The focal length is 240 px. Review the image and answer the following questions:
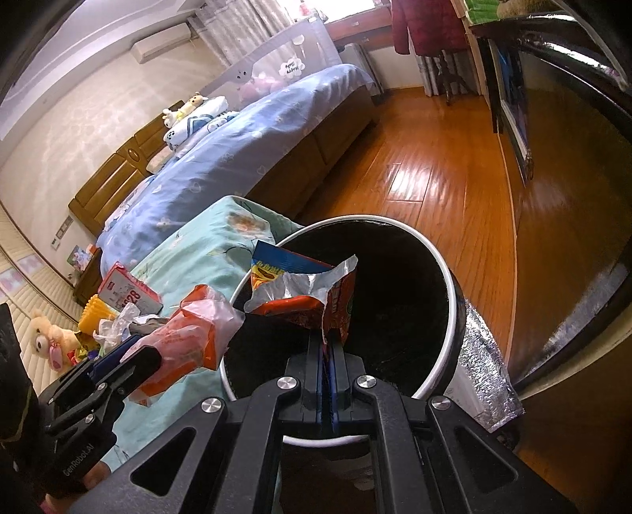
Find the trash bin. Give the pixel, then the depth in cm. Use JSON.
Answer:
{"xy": [446, 277], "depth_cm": 14.8}

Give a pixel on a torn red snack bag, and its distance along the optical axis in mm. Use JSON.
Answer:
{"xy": [312, 293], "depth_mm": 121}

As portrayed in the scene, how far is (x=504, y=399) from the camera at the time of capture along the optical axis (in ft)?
0.823

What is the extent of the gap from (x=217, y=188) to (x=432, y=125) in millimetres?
1307

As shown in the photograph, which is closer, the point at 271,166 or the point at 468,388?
the point at 468,388

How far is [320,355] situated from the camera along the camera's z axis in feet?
0.321

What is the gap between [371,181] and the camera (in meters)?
1.068

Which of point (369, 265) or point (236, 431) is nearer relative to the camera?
point (236, 431)

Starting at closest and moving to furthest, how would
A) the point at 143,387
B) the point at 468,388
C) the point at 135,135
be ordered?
the point at 143,387
the point at 468,388
the point at 135,135

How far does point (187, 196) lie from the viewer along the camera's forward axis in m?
0.615

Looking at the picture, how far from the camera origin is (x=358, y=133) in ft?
4.262

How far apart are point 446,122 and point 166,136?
1.942 metres

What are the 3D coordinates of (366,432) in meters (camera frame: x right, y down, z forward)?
(0.015, 0.052, 0.066)

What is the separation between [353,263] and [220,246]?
8.07 inches

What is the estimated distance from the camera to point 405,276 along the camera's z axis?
0.230 m

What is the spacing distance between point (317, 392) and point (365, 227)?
0.567ft

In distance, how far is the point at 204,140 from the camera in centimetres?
127.2

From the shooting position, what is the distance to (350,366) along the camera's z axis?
9.1 cm

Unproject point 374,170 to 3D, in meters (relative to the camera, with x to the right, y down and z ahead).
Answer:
(0.263, -0.500, 1.115)
